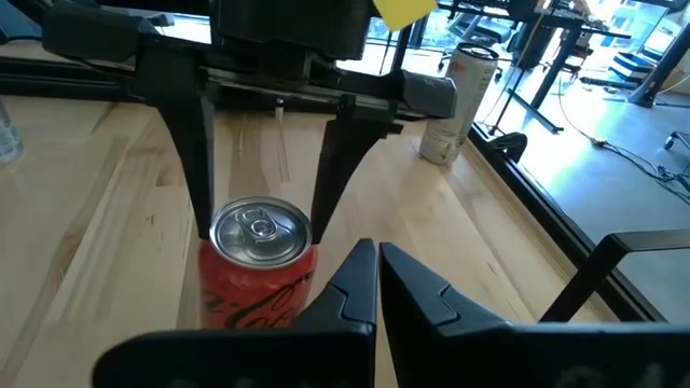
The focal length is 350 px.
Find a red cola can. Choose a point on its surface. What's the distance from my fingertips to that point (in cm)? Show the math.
Where the fingertips would meet: at (385, 254), depth ≈ 10.9 cm
Red cola can: at (257, 257), depth ≈ 17.7 cm
Forward = object depth − fingertip depth = 17.7 − 10.9 = 6.8 cm
Right of the fingertips ≈ -5.8 cm
Down from the fingertips ≈ 1.3 cm
Distance = √(forward² + right² + down²) = √(6.8² + (-5.8)² + 1.3²) = 9.0 cm
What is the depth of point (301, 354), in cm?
3.4
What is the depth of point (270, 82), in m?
0.167
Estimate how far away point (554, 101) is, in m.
3.461
